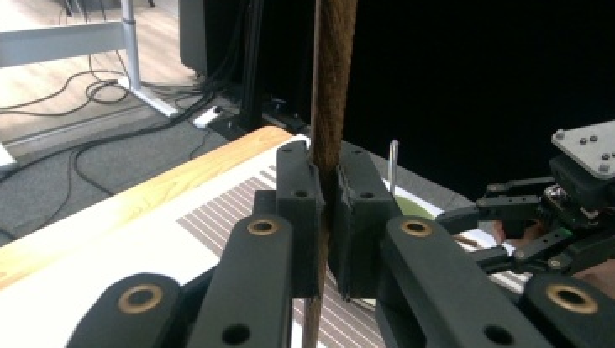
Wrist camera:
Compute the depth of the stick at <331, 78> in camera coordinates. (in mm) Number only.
83

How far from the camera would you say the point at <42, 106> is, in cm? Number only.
176.7

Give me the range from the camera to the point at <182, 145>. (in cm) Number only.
171.6

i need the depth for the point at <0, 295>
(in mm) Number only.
354

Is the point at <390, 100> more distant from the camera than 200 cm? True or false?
False

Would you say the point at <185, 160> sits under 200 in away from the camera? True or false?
True

